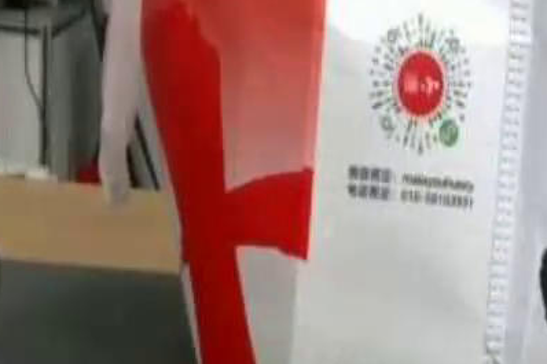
Does the small round logo have a width larger than 6 centimeters? -> No
How much is the distance from the small round logo to the bag? A rough figure will do. Reply in plain English. -> Close to 4 centimeters.
